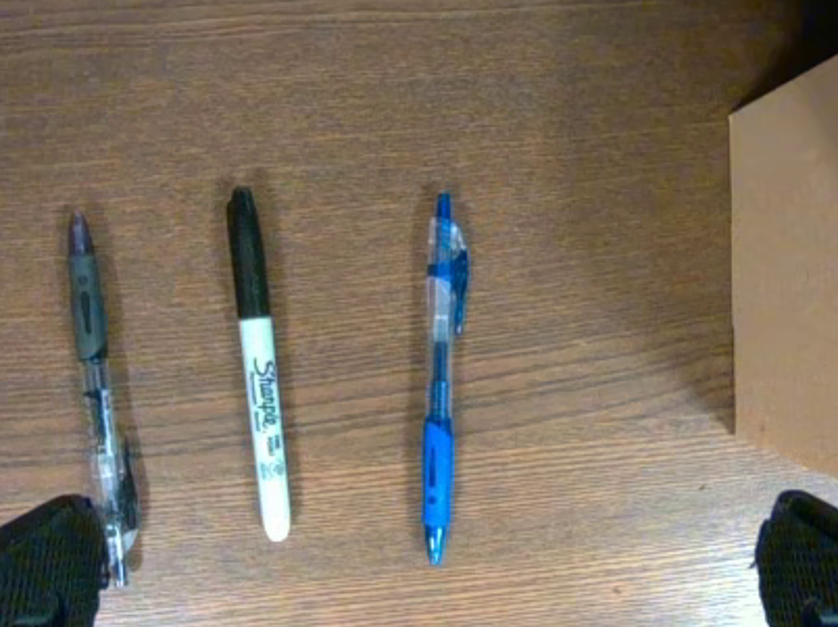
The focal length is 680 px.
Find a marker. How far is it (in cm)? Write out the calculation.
Position in the image: (244, 230)
Edges: (240, 188), (279, 540)
Apparent size = √((279 - 240)² + (540 - 188)²) = 354 px
Actual size ≈ 13.7 cm
Distance = focal length × actual size / apparent size = 680 × 13.7 / 354 = 26.3 cm
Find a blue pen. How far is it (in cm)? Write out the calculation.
Position in the image: (449, 257)
Edges: (427, 544), (452, 214)
Apparent size = √((452 - 427)² + (544 - 214)²) = 331 px
Actual size ≈ 12.9 cm
Distance = focal length × actual size / apparent size = 680 × 12.9 / 331 = 26.5 cm
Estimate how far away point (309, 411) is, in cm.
26.8
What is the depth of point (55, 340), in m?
0.264
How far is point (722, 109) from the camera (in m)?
0.279
